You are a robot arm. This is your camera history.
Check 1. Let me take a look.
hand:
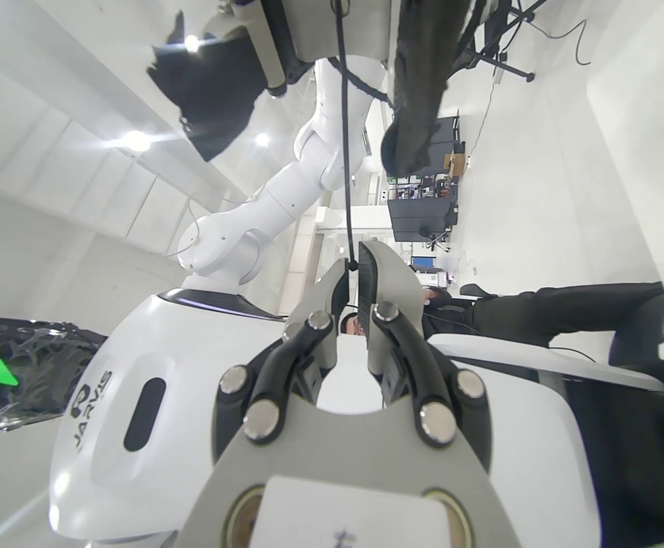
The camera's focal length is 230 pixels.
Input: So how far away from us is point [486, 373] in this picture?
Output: 26.7 centimetres
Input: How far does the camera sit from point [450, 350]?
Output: 31.5 centimetres
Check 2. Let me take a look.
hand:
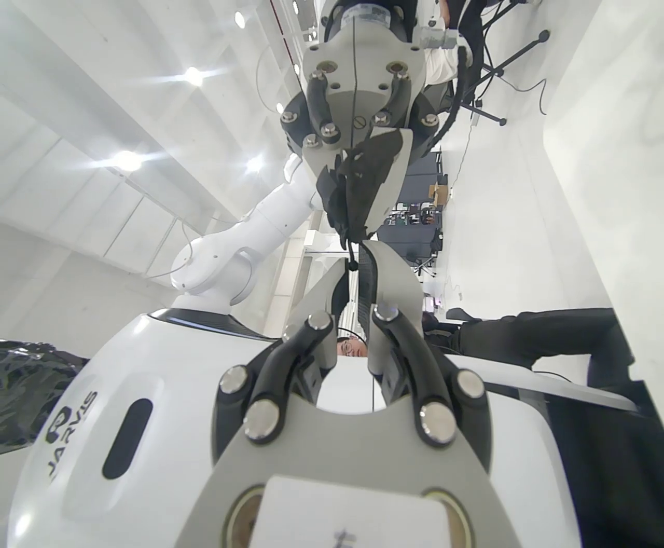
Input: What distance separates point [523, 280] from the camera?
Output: 168.0 centimetres
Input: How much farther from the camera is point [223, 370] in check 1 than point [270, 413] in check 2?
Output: 23.3 centimetres
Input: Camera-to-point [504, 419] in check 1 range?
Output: 24.3 centimetres
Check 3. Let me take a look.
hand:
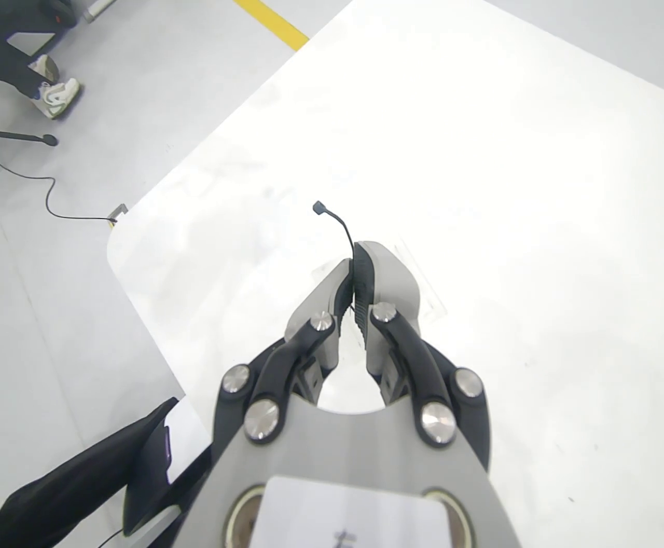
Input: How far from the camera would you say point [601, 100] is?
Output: 24.5 centimetres
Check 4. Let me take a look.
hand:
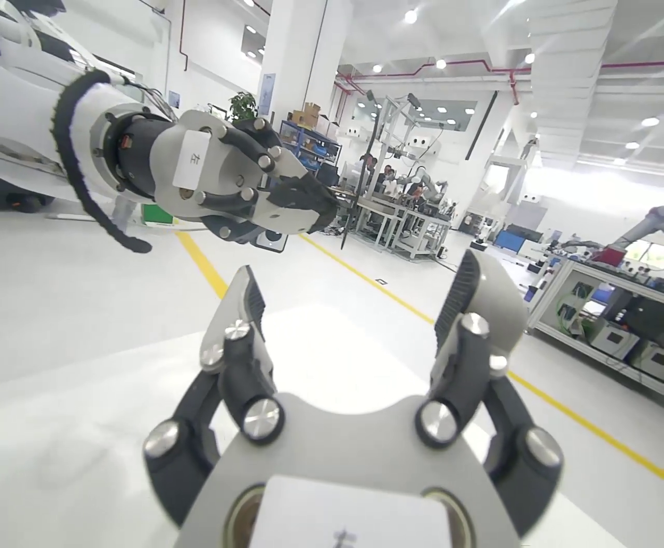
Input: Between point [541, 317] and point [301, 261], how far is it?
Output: 283.1 centimetres
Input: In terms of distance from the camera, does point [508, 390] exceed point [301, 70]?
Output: No
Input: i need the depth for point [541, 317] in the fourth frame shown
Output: 267.0 centimetres
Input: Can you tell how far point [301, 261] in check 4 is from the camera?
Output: 258.8 centimetres
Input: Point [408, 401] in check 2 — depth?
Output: 6.2 centimetres
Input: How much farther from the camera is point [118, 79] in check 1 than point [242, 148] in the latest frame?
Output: 274.9 centimetres
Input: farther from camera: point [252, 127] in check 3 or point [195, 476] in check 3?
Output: Point [195, 476] in check 3
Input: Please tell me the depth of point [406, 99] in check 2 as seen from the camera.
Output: 11.9 centimetres
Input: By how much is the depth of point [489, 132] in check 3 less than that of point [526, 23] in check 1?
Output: 172.5 centimetres
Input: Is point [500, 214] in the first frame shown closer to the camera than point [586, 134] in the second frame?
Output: No
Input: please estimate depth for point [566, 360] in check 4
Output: 233.1 centimetres
